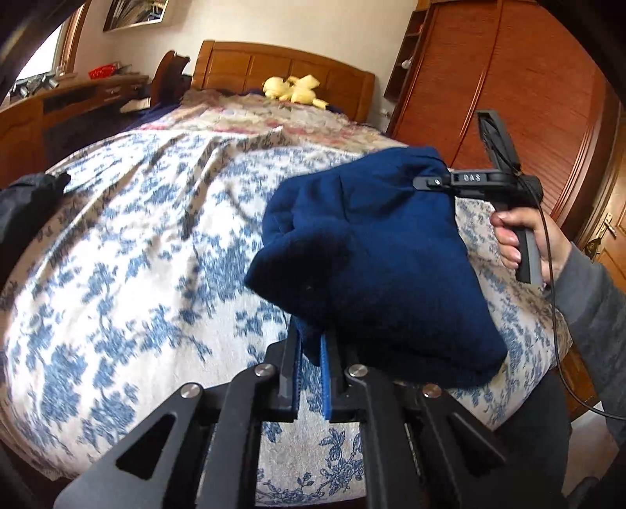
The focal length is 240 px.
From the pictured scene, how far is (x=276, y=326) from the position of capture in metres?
0.183

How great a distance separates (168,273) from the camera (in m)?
0.192

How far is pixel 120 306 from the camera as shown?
0.477 feet

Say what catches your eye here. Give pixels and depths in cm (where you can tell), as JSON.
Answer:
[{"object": "navy blue garment", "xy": [372, 255]}, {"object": "black garment", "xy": [27, 208]}, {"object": "wooden headboard", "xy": [282, 67], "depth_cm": 138.7}, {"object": "wooden wardrobe", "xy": [528, 98]}, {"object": "floral bedspread", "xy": [117, 255], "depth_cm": 19.0}, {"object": "yellow plush toy", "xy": [294, 90], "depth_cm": 139.5}]

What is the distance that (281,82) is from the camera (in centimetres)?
133.9

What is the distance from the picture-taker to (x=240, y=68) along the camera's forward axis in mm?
1314

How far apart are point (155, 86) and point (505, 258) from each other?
4.720 ft

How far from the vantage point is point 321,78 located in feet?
4.948

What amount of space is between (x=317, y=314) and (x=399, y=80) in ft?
7.559

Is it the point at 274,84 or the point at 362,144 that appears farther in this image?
the point at 274,84

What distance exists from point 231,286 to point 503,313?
36.6 centimetres

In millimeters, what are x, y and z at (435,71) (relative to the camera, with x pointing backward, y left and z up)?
(-1089, -850, 1283)

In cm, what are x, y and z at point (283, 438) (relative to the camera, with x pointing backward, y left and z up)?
(-11.2, 1.6, -10.4)

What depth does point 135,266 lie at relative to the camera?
185 mm

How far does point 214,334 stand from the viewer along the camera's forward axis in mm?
157

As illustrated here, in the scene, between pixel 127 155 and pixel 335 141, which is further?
pixel 335 141

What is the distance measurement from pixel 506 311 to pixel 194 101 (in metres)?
1.632

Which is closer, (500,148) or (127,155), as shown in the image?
(500,148)
